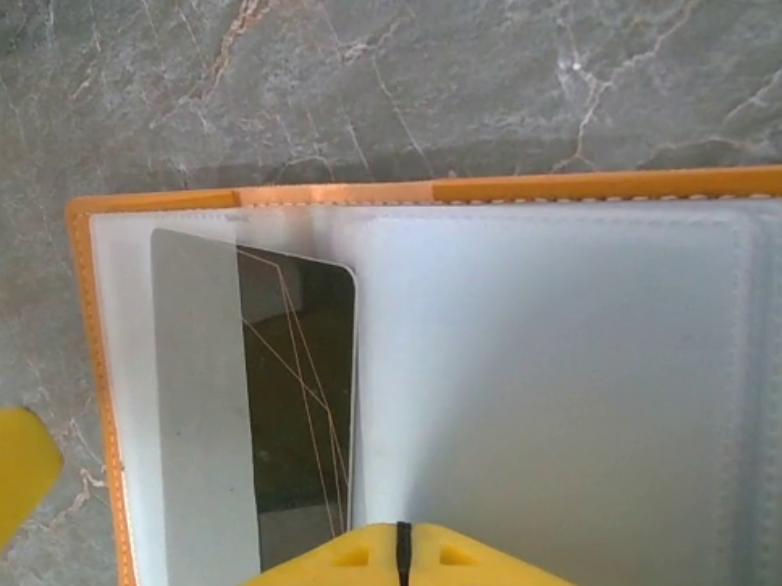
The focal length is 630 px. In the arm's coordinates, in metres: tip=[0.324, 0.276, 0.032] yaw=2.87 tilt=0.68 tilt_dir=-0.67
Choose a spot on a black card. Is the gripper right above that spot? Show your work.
Black card: at (302, 397)
Spot straight below the gripper: (439, 535)
Gap right in the image ≈ -0.029 m
Gap up in the image ≈ 0.017 m
Image right, in the arm's axes = (cos(yaw), sin(yaw)) = (cos(2.87), sin(2.87)) = (-0.963, 0.268)
Image up, in the arm's axes = (-sin(yaw), cos(yaw)) = (-0.268, -0.963)
Move = gap right × image right + gap up × image up = -0.029 × (-0.963, 0.268) + 0.017 × (-0.268, -0.963) = (0.023, -0.024) m
Goal = tip + move = (0.324, 0.276) + (0.023, -0.024) = (0.347, 0.252) m
Distance to move = √(0.023² + (-0.024)²) = 0.033 m
Lined up (within 0.02 m)? 0.033 ≥ 0.02, so no
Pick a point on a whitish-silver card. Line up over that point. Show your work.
Whitish-silver card: at (201, 423)
Spot straight below the gripper: (439, 535)
Gap right in the image ≈ -0.059 m
Gap up in the image ≈ 0.005 m
Image right, in the arm's axes = (cos(yaw), sin(yaw)) = (cos(2.87), sin(2.87)) = (-0.963, 0.268)
Image up, in the arm's axes = (-sin(yaw), cos(yaw)) = (-0.268, -0.963)
Move = gap right × image right + gap up × image up = -0.059 × (-0.963, 0.268) + 0.005 × (-0.268, -0.963) = (0.055, -0.021) m
Goal = tip + move = (0.324, 0.276) + (0.055, -0.021) = (0.379, 0.255) m
Distance to move = √(0.055² + (-0.021)²) = 0.059 m
Lined up before the move (within 0.02 m)? 0.059 ≥ 0.02, so no
